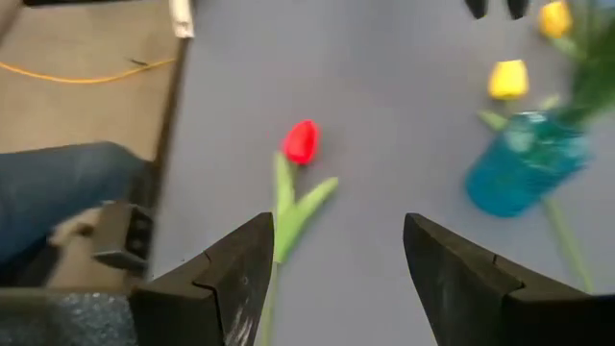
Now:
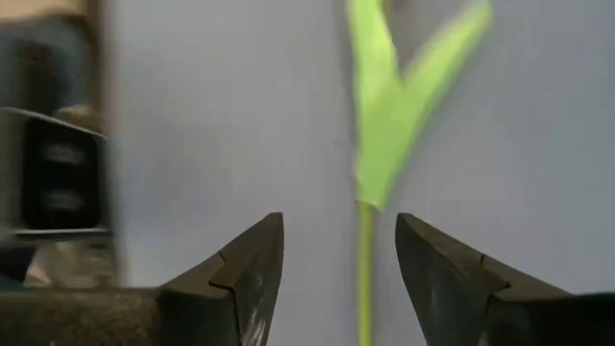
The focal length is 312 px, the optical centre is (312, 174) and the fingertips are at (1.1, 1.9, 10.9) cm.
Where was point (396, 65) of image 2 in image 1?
[293, 199]
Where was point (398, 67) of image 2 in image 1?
[294, 200]
